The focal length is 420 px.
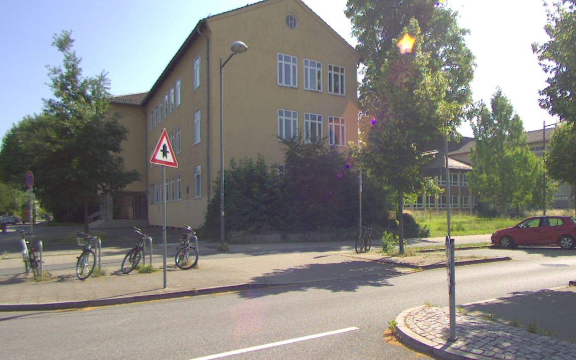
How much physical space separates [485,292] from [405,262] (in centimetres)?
462

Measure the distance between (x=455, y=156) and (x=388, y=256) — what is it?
2801 inches

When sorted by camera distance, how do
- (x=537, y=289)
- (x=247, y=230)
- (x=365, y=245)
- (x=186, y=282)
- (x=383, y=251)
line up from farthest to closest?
(x=247, y=230) → (x=365, y=245) → (x=383, y=251) → (x=186, y=282) → (x=537, y=289)

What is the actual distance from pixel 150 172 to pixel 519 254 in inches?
1449

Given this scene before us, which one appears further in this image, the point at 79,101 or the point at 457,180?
the point at 457,180

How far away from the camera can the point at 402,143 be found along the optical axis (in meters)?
14.2

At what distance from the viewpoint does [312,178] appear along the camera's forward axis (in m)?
20.9

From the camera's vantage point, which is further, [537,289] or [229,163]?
[229,163]

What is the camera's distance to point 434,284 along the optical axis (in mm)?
8135

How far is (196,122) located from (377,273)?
68.8ft

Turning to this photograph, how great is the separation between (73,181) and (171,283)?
60.4ft

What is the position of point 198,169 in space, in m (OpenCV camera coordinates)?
(-5.77, -0.65, 27.85)

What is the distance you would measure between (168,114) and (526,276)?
3174 cm

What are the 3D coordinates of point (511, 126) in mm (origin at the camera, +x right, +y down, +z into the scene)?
(24049, -5540, 43502)

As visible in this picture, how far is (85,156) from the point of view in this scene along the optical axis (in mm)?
25488

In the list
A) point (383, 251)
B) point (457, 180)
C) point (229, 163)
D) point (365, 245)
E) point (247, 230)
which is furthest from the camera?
point (457, 180)

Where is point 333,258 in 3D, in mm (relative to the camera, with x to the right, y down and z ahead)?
(1399, 2346, 12709)

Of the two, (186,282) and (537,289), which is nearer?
(537,289)

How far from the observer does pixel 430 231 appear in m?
25.0

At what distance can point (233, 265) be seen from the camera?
11207 mm

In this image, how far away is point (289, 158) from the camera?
2263cm

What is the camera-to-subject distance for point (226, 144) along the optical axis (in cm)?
2625

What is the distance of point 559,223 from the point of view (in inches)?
681
